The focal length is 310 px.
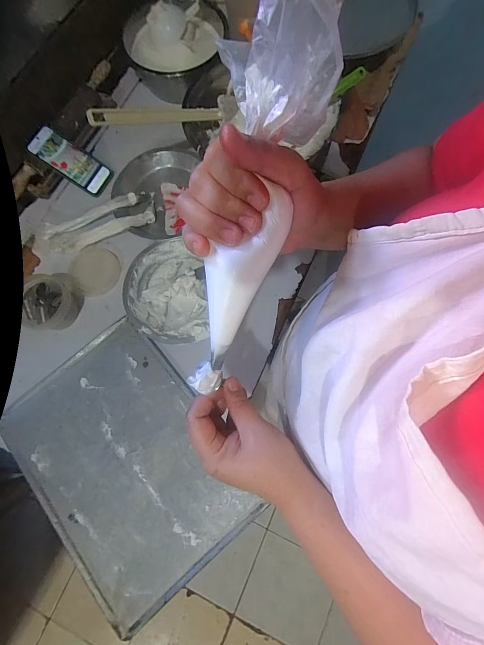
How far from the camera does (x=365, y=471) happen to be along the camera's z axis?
178 millimetres

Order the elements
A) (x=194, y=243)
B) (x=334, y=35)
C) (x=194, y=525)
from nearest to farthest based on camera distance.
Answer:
(x=334, y=35) → (x=194, y=243) → (x=194, y=525)

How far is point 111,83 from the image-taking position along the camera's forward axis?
80.6cm

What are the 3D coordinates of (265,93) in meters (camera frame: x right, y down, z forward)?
(0.015, -0.149, 0.202)

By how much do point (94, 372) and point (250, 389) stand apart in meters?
0.321

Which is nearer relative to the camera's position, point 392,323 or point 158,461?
point 392,323

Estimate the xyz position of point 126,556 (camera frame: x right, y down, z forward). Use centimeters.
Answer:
(-20.2, 40.9, 54.4)

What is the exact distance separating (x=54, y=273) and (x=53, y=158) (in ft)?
0.845

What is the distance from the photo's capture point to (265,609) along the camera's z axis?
1151 millimetres

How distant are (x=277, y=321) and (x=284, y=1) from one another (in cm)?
51.9

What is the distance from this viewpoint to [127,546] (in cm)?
54.8

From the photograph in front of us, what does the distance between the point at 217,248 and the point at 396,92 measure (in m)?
0.923

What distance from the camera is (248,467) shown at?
0.906ft

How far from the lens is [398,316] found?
0.607ft

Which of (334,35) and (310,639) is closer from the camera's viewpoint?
(334,35)

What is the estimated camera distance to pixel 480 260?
16.1cm

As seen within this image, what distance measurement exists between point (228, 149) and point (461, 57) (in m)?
1.057

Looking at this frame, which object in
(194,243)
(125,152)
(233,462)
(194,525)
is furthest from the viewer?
(125,152)

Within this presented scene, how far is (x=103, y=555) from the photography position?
1.783ft

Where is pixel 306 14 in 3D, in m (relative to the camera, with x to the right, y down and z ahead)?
(0.035, -0.167, 0.169)

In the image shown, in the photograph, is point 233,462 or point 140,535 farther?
point 140,535

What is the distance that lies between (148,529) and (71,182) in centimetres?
75.3

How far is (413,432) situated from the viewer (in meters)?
0.141
